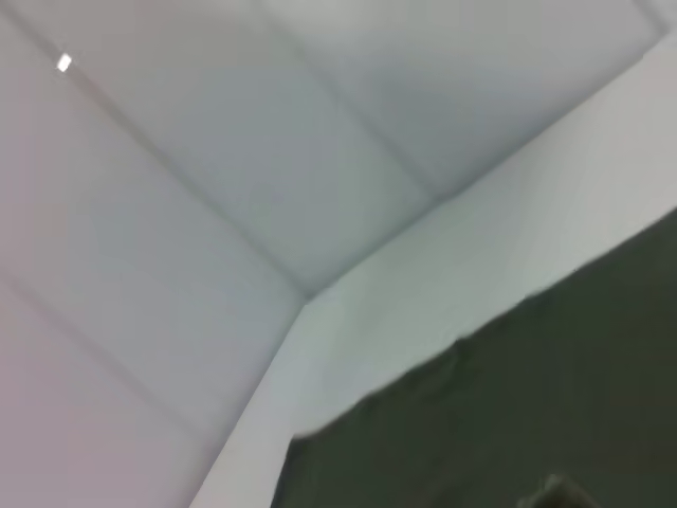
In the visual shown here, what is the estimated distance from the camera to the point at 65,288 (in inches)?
39.74

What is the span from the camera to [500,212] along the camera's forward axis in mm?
826

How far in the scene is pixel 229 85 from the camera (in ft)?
3.566

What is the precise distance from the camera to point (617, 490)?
359mm

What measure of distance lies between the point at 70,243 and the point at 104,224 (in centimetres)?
7.1

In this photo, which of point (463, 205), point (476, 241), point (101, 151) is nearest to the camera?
point (476, 241)

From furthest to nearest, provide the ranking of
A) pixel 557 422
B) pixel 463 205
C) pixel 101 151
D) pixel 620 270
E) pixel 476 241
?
pixel 101 151 → pixel 463 205 → pixel 476 241 → pixel 620 270 → pixel 557 422

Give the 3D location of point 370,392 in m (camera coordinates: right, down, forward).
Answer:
(0.030, 0.156, 0.732)

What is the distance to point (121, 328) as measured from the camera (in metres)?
1.039

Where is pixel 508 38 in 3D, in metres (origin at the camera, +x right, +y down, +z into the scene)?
(0.222, -0.295, 0.877)

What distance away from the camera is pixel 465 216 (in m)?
0.926

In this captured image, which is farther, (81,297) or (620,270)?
(81,297)

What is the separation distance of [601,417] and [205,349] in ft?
2.680

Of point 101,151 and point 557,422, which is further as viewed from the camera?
point 101,151

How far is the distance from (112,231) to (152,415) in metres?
0.322

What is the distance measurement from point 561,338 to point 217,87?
2.583 feet

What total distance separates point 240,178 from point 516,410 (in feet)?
2.734

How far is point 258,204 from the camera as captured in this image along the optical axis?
1.235 meters

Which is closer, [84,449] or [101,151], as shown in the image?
[84,449]

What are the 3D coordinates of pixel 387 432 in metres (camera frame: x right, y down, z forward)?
(0.042, 0.172, 0.627)

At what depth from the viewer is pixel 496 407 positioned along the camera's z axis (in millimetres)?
511

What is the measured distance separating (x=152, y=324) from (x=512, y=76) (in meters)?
0.688

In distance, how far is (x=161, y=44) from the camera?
1084 mm
